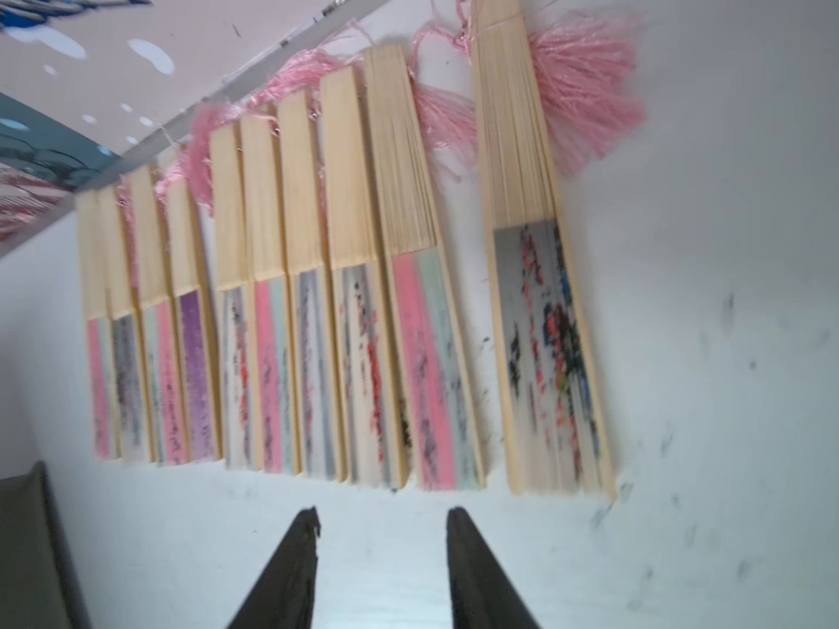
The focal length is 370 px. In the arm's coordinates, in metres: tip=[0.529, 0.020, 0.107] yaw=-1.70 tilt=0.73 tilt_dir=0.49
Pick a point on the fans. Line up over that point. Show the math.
Fans: at (312, 335)
Where the gripper would land: (461, 459)
Offset right in the image ≈ -0.080 m
Offset up in the image ≈ 0.053 m
Image right, in the arm's axes = (cos(yaw), sin(yaw)) = (cos(-1.70), sin(-1.70)) = (-0.129, -0.992)
Image up, in the arm's axes = (-sin(yaw), cos(yaw)) = (0.992, -0.129)
Move = offset right · image right + offset up · image up = -0.080 · (-0.129, -0.992) + 0.053 · (0.992, -0.129) = (0.063, 0.073) m
Goal = tip + move = (0.529, 0.020) + (0.063, 0.073) = (0.592, 0.093) m
Length of the move = √(0.063² + 0.073²) = 0.096 m
Lined up already (within 0.02 m)? 0.096 ≥ 0.02, so no
